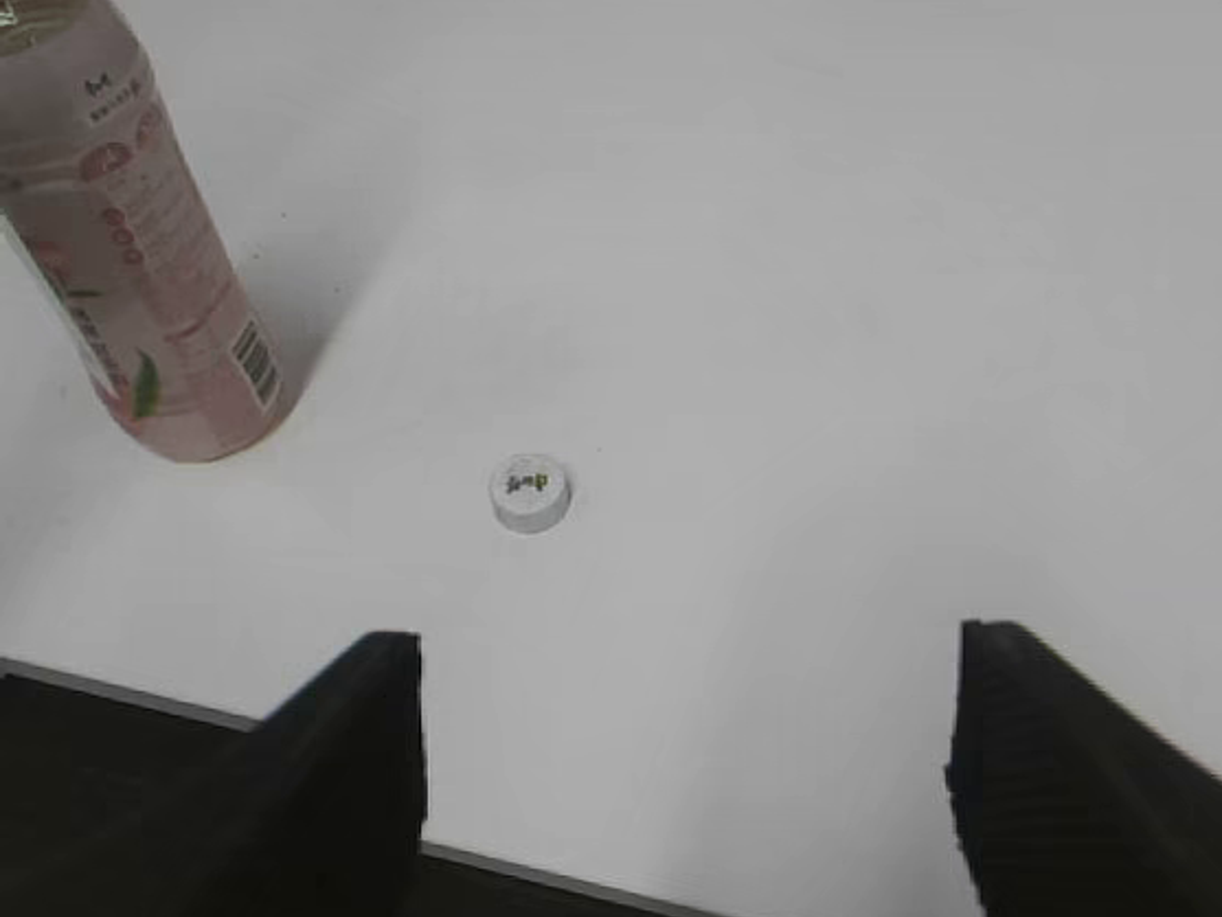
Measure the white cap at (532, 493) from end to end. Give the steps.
True size ≈ 2.9 cm
Edge pixels: (492, 501), (570, 486)
Apparent size = √((570 − 492)² + (501 − 486)²) = 79 px
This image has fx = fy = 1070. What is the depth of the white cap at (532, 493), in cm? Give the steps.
Depth = focal length × true size / apparent size = 1070 × 2.9 / 79 = 39.3 cm
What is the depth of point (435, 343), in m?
0.460
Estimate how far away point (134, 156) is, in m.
0.323
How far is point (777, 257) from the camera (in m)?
0.495
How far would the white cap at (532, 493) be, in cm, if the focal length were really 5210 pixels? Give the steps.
Depth = focal length × true size / apparent size = 5210 × 2.9 / 79 = 191.3 cm
